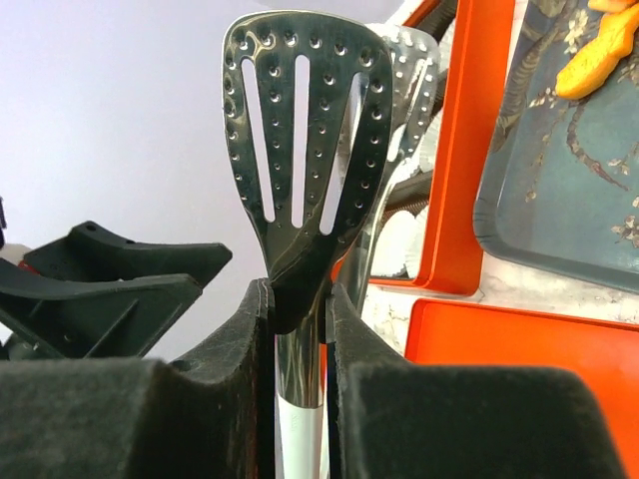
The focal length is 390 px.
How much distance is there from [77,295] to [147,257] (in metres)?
0.064

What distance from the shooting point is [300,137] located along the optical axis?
0.111 meters

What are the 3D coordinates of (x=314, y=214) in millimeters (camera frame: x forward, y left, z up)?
(120, 3, 9)

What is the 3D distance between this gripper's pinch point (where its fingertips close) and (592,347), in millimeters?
199

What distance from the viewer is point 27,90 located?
615mm

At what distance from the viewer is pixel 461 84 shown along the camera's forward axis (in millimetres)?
347

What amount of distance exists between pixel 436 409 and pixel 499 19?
0.434 metres

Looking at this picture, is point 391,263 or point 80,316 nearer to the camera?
point 80,316

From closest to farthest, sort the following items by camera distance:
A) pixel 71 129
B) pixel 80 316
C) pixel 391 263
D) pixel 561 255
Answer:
pixel 80 316
pixel 561 255
pixel 391 263
pixel 71 129

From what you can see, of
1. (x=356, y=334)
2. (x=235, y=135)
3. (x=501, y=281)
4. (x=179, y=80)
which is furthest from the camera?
(x=179, y=80)

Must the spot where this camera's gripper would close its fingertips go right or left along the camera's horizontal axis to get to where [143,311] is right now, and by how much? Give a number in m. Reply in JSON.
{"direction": "left", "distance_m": 0.098}

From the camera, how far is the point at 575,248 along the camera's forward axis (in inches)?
10.19

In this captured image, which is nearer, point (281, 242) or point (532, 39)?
point (281, 242)

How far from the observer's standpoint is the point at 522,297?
29.7 centimetres

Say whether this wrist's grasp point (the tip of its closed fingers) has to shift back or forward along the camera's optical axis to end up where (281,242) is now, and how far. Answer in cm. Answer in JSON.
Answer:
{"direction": "back", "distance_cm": 2.6}

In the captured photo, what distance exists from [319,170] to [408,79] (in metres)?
0.044

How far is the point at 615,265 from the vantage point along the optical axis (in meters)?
0.232

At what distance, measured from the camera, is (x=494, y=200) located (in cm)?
33.7

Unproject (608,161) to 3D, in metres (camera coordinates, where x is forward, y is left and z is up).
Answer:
(0.248, -0.184, 0.052)

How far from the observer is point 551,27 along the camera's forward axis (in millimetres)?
320

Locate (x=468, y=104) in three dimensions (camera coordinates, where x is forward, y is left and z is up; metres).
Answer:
(0.349, -0.131, 0.124)

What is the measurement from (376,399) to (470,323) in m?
0.338

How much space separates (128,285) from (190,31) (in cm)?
63.7

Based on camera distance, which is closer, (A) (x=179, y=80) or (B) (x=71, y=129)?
(B) (x=71, y=129)

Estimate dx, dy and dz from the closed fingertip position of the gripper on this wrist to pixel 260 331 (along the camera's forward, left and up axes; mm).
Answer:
(-53, 10, -2)

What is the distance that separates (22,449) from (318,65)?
0.099 m

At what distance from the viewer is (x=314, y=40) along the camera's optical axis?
10.1 centimetres
